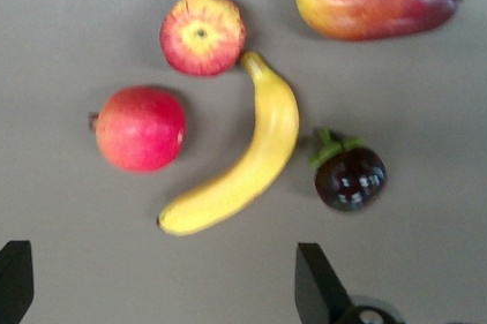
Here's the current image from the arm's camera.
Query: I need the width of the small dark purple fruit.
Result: 6.2 cm
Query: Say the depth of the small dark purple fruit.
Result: 37.1 cm
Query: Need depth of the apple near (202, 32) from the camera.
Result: 35.3 cm
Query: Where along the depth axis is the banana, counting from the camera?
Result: 40.6 cm
